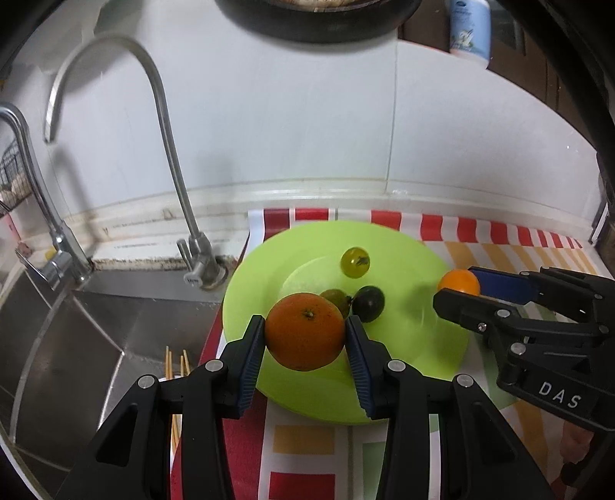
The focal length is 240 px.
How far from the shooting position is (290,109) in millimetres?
226

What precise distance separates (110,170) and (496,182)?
60.3 cm

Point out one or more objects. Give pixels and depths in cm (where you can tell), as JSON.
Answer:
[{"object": "sink", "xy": [77, 346]}, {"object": "green plate", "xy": [422, 346], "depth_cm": 16.5}, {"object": "yellow-green grape", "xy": [354, 262], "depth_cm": 21.8}, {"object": "dark round fruit", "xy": [368, 303], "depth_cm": 18.1}]

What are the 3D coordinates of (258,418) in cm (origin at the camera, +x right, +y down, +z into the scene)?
(-3.3, 11.1, 13.8)

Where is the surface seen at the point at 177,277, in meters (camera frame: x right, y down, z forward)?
(-0.161, 0.020, 0.269)

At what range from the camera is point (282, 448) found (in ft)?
0.397

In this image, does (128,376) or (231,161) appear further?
(231,161)

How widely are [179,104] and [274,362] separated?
0.975ft

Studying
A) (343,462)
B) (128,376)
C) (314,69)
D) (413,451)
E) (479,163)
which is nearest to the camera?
(413,451)

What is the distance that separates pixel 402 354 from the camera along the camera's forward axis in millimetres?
165

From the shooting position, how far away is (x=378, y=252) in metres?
0.252

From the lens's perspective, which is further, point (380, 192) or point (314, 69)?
point (380, 192)

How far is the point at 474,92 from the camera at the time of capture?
0.596ft

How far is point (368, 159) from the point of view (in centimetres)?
26.4

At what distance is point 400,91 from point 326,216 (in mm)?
184

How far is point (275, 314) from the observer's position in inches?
4.36

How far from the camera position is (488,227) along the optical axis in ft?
0.937

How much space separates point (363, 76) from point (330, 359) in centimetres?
26.9
